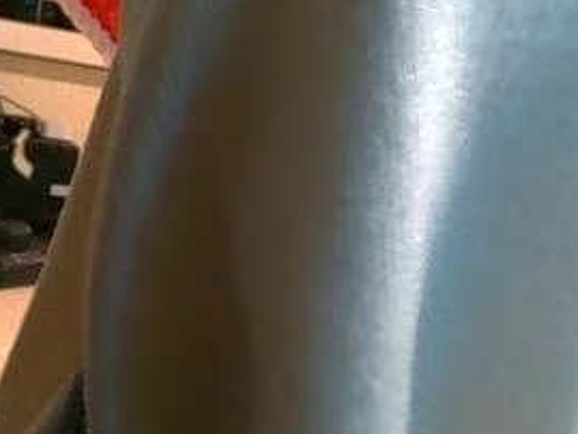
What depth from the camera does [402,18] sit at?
0.06 metres

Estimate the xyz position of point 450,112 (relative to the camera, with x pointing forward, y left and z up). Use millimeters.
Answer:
(57, -10, 7)

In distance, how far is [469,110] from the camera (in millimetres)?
59

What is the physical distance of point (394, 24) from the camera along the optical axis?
0.06 m

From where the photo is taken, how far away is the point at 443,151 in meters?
0.06

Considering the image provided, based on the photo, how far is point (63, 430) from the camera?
0.226ft

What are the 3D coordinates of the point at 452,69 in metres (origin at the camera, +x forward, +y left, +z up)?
(0.057, -0.010, 0.009)

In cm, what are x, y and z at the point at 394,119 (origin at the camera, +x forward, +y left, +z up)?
(5.6, -0.6, 0.6)

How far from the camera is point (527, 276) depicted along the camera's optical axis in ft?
0.20

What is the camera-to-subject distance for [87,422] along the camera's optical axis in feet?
0.21

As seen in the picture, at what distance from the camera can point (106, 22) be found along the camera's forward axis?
1.507 ft

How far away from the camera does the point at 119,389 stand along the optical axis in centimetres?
6.2
